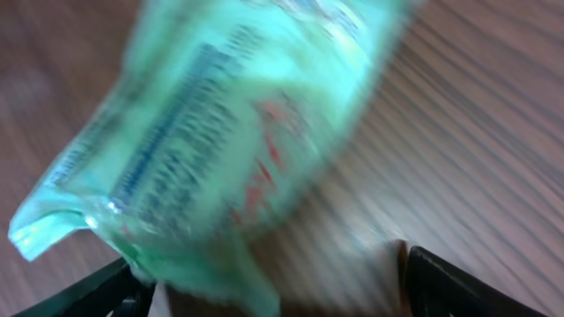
Find the depth of point (543,58).
11 cm.
What's the depth of point (446,40) in this frame?
11 cm.
is point (42,125) further away than 9 cm from cam
Reply YES or NO.
YES.
Measure point (453,137) to point (475,219), straight line.
3 cm.
i need the depth for point (374,161)
11 cm.
Checking: how far is point (539,37) from my camera right now?
11 cm.
Can you estimate how far point (42,125) is from point (539,37)?
20 cm.
